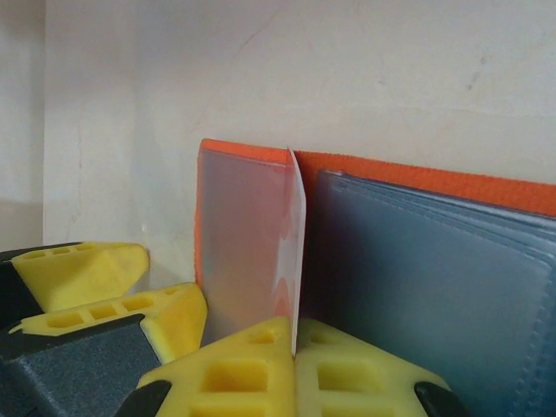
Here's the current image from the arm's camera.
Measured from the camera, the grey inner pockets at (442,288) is 3 inches away.
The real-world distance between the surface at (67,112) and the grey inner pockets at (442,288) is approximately 16 inches.
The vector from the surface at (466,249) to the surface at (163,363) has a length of 4 inches.
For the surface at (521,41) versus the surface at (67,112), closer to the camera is the surface at (521,41).
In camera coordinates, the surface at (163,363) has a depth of 5 inches.
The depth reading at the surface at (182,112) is 7 inches.
